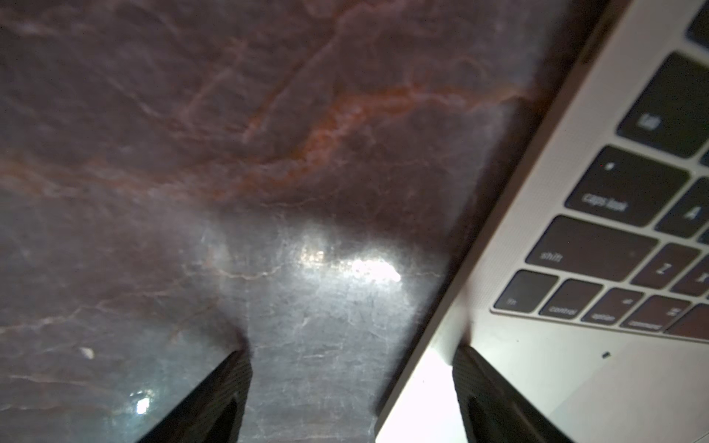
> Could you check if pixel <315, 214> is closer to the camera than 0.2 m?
Yes.
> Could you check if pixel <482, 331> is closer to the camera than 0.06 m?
No.
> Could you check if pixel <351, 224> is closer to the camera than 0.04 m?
No.
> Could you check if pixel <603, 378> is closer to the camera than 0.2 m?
Yes.
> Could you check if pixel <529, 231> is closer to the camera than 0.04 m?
No.
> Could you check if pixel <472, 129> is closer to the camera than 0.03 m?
No.
